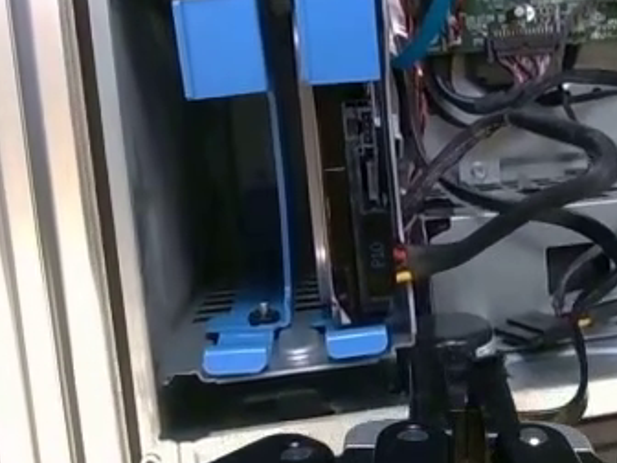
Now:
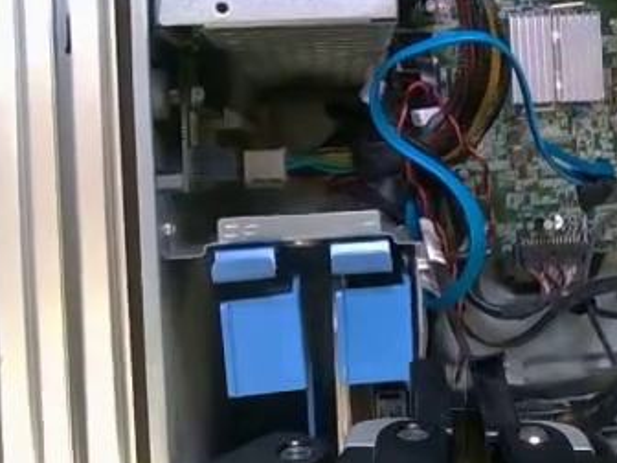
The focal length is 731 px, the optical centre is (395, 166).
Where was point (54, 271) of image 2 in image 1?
[11, 80]
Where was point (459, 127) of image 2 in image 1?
out of view
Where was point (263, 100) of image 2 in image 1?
out of view
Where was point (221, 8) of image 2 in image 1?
out of view
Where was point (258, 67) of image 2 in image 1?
out of view
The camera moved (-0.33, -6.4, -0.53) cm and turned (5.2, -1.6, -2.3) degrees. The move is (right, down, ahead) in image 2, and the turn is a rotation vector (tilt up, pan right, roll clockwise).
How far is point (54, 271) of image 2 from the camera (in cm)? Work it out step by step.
In image 1: (11, 80)
Lens distortion: small
Without the rotation = (11, 80) rotated by (-5.2, 1.6, 2.3) degrees = (42, 133)
Disparity in y = 133 − 271 = -138 px
Pixels from centre = 133 − 166 = -33 px
Depth = (focal length × move down − pixels from centre × move ahead) ÷ disparity = (731 × (-6.4) − (-33) × (-0.53)) ÷ (-138) = (-4678.4 − 17.49) ÷ (-138) = -4695.89 ÷ (-138) = 34.0 cm
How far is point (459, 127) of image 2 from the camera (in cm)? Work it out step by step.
In image 1: out of view, so can't triangulate
Depth by eye ≈ 28.1 cm
